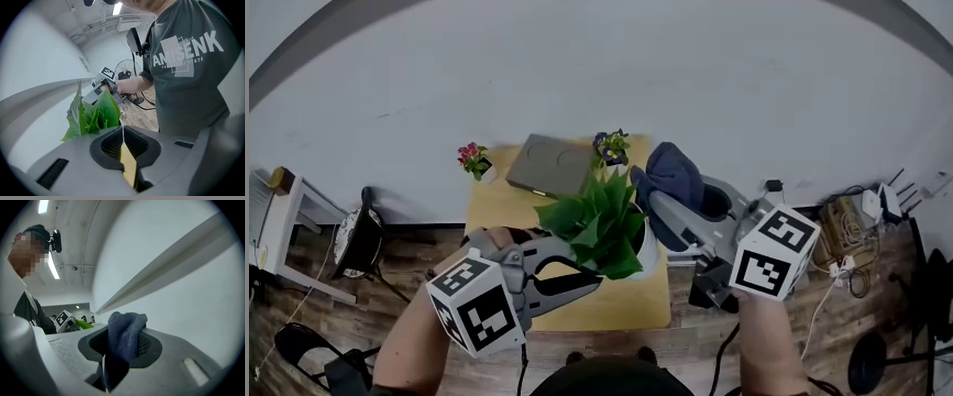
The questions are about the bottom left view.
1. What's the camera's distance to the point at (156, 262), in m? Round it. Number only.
0.33
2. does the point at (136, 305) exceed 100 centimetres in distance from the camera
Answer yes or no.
No
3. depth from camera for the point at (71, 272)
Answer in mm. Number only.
1953
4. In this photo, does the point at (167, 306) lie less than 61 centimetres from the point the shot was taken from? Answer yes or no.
Yes
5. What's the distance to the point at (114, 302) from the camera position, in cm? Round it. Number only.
116
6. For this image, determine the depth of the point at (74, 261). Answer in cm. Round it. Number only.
160
